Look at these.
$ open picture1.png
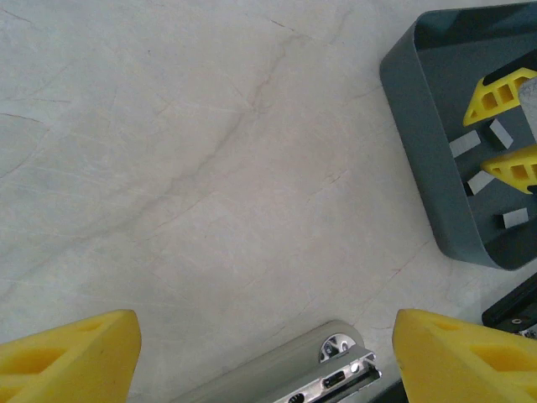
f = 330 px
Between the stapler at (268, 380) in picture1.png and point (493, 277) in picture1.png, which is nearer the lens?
When point (493, 277) in picture1.png and the stapler at (268, 380) in picture1.png are compared by distance to the camera, the closer is the stapler at (268, 380) in picture1.png.
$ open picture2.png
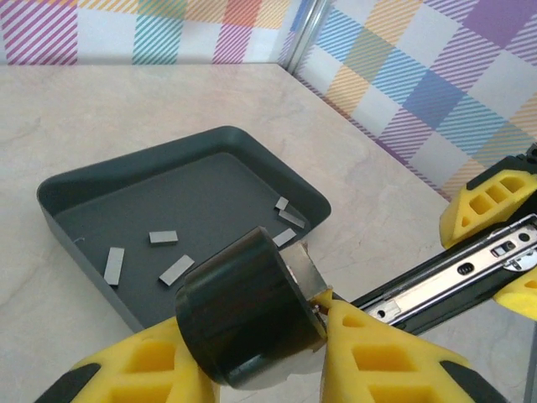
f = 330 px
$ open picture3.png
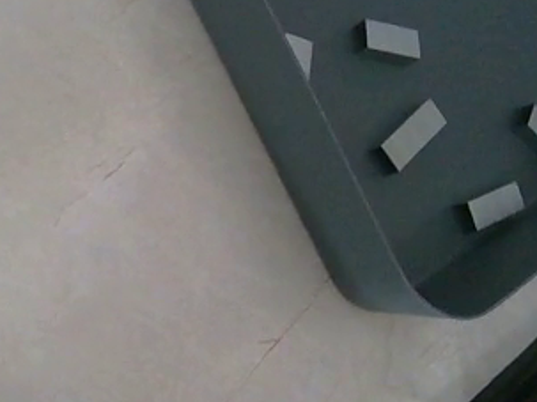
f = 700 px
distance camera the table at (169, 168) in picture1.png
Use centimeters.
The camera is separated from the table at (169, 168) in picture1.png by 18.6 cm.
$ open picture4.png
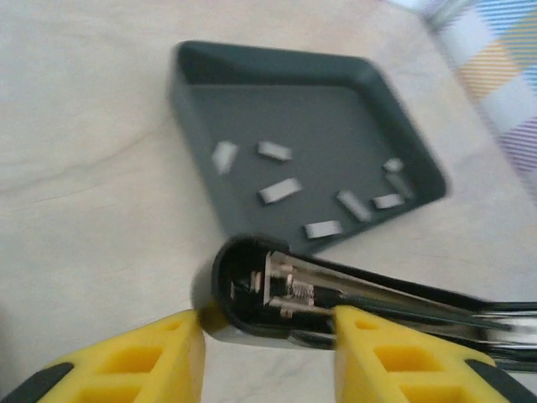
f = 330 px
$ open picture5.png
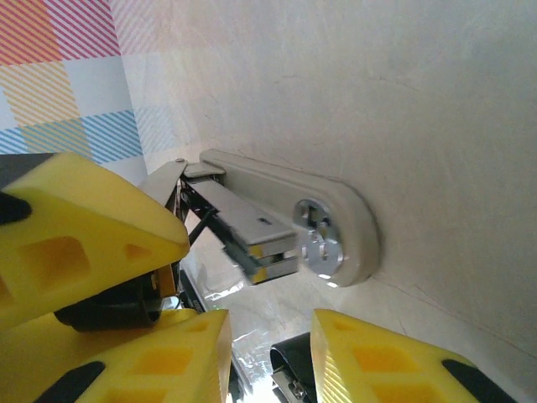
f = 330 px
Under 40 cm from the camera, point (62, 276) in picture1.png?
Yes.
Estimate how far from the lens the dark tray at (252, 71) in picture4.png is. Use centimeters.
The dark tray at (252, 71) in picture4.png appears at a camera distance of 30.8 cm.
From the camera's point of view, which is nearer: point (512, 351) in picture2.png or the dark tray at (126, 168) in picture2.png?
Of the two, point (512, 351) in picture2.png and the dark tray at (126, 168) in picture2.png, the one nearest the camera is the dark tray at (126, 168) in picture2.png.
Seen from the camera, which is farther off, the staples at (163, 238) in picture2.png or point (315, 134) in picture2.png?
Comparing point (315, 134) in picture2.png and the staples at (163, 238) in picture2.png, the more distant object is point (315, 134) in picture2.png.
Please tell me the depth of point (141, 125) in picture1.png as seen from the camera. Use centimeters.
In camera coordinates, point (141, 125) in picture1.png has a depth of 18.4 cm.
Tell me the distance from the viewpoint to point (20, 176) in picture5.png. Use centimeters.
Point (20, 176) in picture5.png appears at a camera distance of 6.2 cm.
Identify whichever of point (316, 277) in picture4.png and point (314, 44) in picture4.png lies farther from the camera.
Comparing how far point (316, 277) in picture4.png and point (314, 44) in picture4.png are from the camera, the farther is point (314, 44) in picture4.png.
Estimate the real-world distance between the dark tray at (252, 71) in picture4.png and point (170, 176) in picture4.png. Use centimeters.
The dark tray at (252, 71) in picture4.png and point (170, 176) in picture4.png are 13.7 cm apart.
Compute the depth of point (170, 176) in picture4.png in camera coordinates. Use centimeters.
Seen from the camera, point (170, 176) in picture4.png lies at a depth of 23.9 cm.
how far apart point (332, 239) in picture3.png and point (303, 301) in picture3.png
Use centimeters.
A straight line from point (332, 239) in picture3.png to point (303, 301) in picture3.png would be 2.4 cm long.
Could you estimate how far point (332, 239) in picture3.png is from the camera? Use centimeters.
The estimated depth of point (332, 239) in picture3.png from the camera is 25.0 cm.
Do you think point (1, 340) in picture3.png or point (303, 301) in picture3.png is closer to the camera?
Of point (1, 340) in picture3.png and point (303, 301) in picture3.png, nearest the camera position is point (1, 340) in picture3.png.
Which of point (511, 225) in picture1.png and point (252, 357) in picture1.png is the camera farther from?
Ranking point (511, 225) in picture1.png and point (252, 357) in picture1.png by depth, the farther comes out as point (511, 225) in picture1.png.
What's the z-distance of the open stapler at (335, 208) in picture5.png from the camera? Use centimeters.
Relative to the camera, the open stapler at (335, 208) in picture5.png sits at a depth of 10.8 cm.
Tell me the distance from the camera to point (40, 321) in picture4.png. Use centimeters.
The z-distance from the camera to point (40, 321) in picture4.png is 16.6 cm.
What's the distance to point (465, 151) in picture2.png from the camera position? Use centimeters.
Judging by eye, point (465, 151) in picture2.png is 65.4 cm from the camera.
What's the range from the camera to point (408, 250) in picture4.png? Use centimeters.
The depth at point (408, 250) in picture4.png is 33.9 cm.
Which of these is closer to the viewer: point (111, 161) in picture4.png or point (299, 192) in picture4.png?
Weighing point (111, 161) in picture4.png against point (299, 192) in picture4.png for camera distance, the nearer is point (111, 161) in picture4.png.
